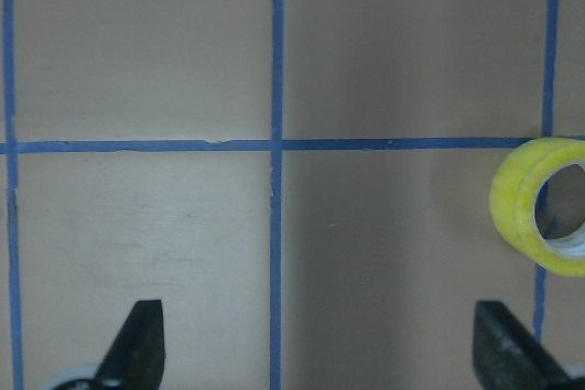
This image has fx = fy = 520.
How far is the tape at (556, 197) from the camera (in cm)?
43.9
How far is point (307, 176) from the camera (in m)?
0.467
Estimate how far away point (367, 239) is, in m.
0.473
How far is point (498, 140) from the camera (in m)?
0.463
